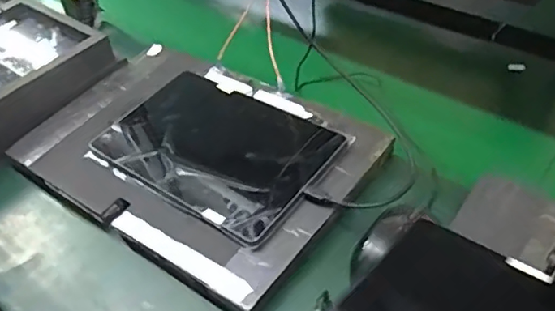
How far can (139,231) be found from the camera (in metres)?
0.556

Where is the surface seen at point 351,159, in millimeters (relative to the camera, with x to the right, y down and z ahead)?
(80, 4, 589)

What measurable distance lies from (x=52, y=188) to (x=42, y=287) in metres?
0.118

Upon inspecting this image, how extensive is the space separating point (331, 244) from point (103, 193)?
254mm

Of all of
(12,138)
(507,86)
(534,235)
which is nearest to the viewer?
(534,235)

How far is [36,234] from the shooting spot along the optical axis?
0.593 meters

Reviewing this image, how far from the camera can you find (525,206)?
516 mm

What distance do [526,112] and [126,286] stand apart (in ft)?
2.036

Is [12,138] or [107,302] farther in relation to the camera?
[12,138]

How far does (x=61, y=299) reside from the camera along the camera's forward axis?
20.95 inches

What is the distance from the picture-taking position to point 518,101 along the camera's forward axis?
814 millimetres

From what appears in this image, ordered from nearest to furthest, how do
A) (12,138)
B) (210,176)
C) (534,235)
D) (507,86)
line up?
(534,235)
(210,176)
(12,138)
(507,86)

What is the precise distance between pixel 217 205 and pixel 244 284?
91 millimetres

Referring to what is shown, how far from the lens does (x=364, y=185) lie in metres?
0.580

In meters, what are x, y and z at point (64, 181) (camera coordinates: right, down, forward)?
(-0.240, 0.029, 0.615)

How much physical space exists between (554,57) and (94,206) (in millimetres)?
634

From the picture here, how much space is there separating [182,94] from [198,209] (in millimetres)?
188

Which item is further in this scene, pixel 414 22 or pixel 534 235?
pixel 414 22

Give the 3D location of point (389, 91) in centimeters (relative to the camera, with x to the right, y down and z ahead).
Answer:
(14.1, -8.1, 68.9)

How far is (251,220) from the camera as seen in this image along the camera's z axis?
533 mm

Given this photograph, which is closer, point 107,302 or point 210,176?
point 107,302

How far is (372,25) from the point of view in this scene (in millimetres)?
917

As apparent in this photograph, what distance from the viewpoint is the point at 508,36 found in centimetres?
78.1
